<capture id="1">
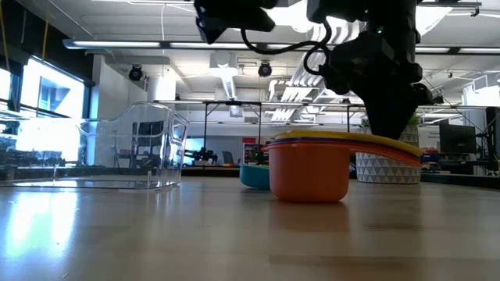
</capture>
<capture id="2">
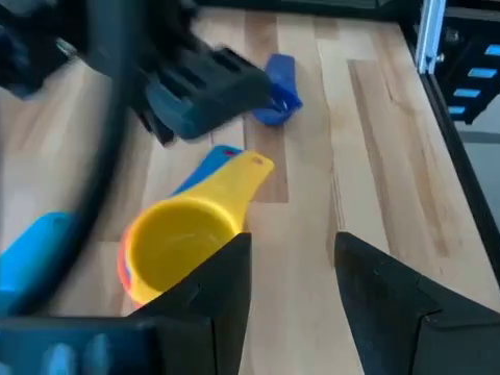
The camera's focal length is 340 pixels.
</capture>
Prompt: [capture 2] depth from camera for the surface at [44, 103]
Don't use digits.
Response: Thirty-six centimetres

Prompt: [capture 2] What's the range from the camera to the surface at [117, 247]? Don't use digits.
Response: Twenty-nine centimetres

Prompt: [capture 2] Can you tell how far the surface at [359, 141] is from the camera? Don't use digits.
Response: Thirty-six centimetres

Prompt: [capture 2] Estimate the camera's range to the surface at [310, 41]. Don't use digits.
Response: Forty-five centimetres

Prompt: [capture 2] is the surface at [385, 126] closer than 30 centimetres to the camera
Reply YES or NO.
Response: NO

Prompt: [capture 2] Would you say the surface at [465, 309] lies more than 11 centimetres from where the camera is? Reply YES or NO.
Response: NO

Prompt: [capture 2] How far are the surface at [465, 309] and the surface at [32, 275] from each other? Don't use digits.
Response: Twenty-seven centimetres

